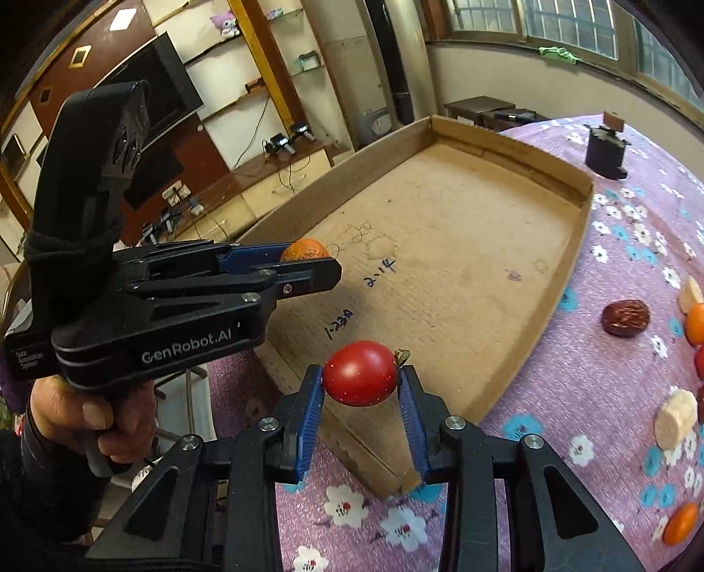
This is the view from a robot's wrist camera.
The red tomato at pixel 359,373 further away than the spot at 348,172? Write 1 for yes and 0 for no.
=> 0
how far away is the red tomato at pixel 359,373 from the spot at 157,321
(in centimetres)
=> 7.7 centimetres
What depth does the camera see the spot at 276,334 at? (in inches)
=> 7.5 inches
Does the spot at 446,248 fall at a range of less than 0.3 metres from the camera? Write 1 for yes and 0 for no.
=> 1
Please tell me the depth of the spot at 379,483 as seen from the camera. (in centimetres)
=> 9.8 centimetres
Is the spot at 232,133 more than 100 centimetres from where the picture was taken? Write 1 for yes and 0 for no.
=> 1
